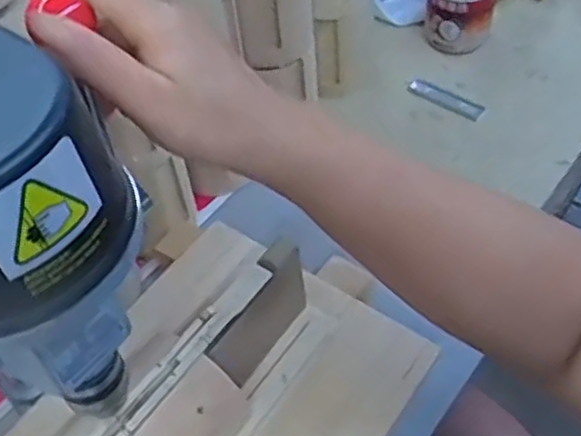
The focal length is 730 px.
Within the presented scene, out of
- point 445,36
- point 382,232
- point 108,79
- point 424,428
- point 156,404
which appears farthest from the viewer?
point 445,36

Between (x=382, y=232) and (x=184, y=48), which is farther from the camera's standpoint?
(x=382, y=232)

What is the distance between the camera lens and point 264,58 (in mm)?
599

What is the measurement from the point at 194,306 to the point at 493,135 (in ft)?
1.078

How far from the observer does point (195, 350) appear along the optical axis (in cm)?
43.0

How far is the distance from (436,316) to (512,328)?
37 mm

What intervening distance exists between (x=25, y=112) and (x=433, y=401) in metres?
0.378

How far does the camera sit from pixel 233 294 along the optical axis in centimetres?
45.5

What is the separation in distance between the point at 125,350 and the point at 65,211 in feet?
1.068

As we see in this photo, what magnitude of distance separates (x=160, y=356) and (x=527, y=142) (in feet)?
1.377

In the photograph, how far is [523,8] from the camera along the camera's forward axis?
77.6 centimetres

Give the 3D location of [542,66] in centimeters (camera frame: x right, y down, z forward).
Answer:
(25.5, -15.4, 72.9)

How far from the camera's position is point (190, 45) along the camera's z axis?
300 mm

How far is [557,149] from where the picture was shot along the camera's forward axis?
2.204 feet

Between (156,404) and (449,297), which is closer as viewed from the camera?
(449,297)

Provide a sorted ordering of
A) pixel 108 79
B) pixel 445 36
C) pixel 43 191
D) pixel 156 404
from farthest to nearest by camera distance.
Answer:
1. pixel 445 36
2. pixel 156 404
3. pixel 108 79
4. pixel 43 191

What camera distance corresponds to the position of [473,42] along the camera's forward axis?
733 millimetres

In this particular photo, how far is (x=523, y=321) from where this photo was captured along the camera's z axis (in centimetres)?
35.2

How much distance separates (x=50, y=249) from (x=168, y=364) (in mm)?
211

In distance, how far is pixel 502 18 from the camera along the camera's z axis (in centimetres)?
75.7

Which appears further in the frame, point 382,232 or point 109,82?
point 382,232

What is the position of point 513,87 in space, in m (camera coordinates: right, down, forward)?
(0.222, -0.130, 0.719)

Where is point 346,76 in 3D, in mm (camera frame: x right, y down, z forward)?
(55, -140, 712)
